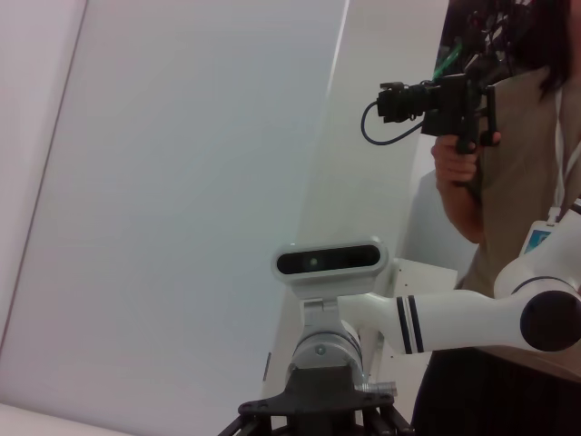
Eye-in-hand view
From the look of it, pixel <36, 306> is 824 millimetres from the camera.
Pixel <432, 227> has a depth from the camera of 1757 millimetres.
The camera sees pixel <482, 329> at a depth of 507 millimetres.
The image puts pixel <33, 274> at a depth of 826 millimetres.
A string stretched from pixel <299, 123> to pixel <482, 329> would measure 435 millimetres.
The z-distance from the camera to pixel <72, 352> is 820 millimetres.
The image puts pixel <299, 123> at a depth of 830 millimetres.
